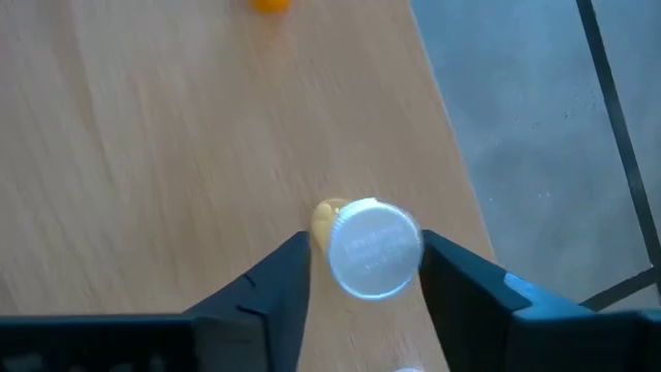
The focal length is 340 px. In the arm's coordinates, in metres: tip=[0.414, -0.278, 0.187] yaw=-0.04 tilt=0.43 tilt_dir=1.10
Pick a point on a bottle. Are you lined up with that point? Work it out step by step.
Bottle: pixel (366, 233)
Where the gripper would land: (369, 243)
Offset right in the picture: about -0.006 m
Offset up in the picture: about 0.006 m
Picture right, in the arm's axes = (cos(yaw), sin(yaw)) = (cos(-0.04), sin(-0.04)) = (0.999, -0.040)
Picture up, in the arm's axes = (-sin(yaw), cos(yaw)) = (0.040, 0.999)
Move = offset right * picture right + offset up * picture up = -0.006 * (0.999, -0.040) + 0.006 * (0.040, 0.999) = (-0.006, 0.006) m
Goal = tip + move = (0.414, -0.278) + (-0.006, 0.006) = (0.408, -0.272) m
Distance to move = sqrt((-0.006)^2 + 0.006^2) = 0.008 m
Lined up (within 0.02 m)? 0.008 < 0.02, so yes
